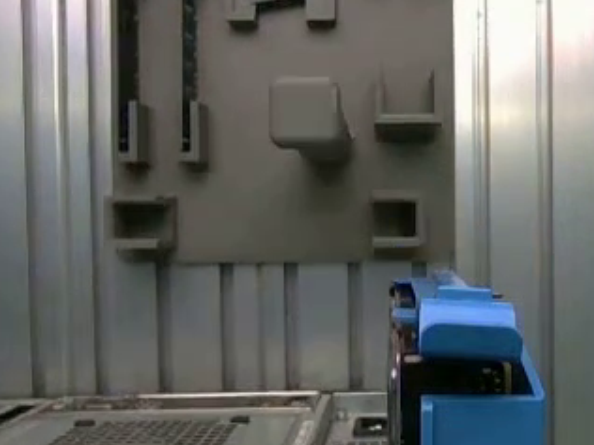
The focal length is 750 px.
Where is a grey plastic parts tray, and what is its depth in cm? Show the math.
Pixel: (284, 30)
Endpoints: (113, 80), (452, 80)
Size in the image = 452 - 113 = 339 px
Physical size ≈ 19.8 cm
Depth = focal length * physical size / size in the image = 750 * 19.8 / 339 = 43.8 cm
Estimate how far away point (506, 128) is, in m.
0.457
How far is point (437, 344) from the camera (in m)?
0.119
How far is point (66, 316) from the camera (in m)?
0.455
